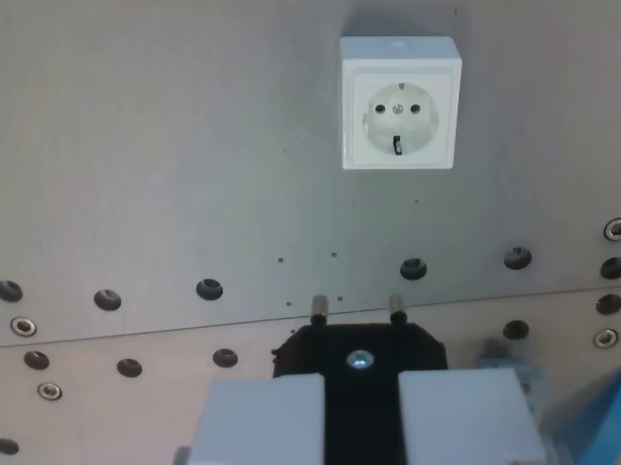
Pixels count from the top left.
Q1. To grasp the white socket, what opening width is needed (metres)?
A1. 0.060 m

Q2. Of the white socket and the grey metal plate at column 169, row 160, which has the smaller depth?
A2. the white socket

